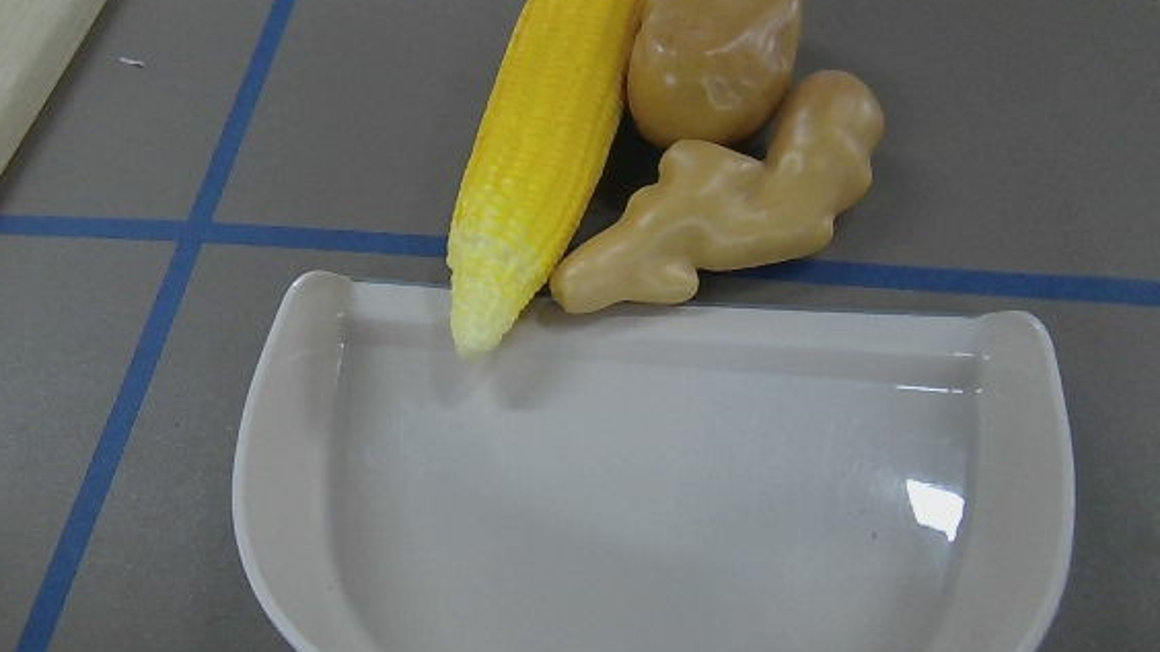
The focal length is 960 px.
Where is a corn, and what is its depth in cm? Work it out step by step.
Location: (554, 110)
Endpoints: (487, 109), (607, 151)
Apparent size = sqrt((607 - 487)**2 + (151 - 109)**2) = 127 px
Physical size ~ 4.4 cm
Depth = focal length * physical size / apparent size = 960 * 4.4 / 127 = 33.3 cm
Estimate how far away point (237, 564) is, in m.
0.304
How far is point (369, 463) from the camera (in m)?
0.315
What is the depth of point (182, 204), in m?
0.384
